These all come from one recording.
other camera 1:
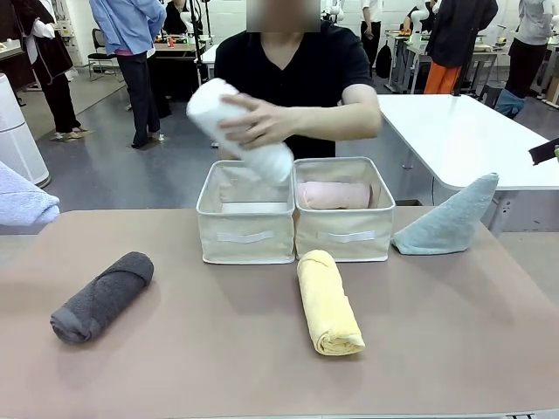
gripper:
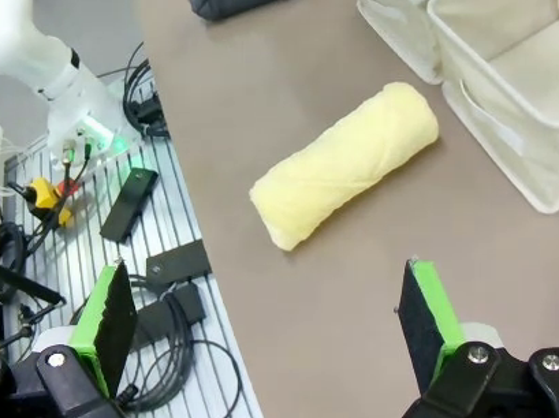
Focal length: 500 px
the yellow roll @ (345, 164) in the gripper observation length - 21.8 cm.
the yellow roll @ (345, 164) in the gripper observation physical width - 7.6 cm.
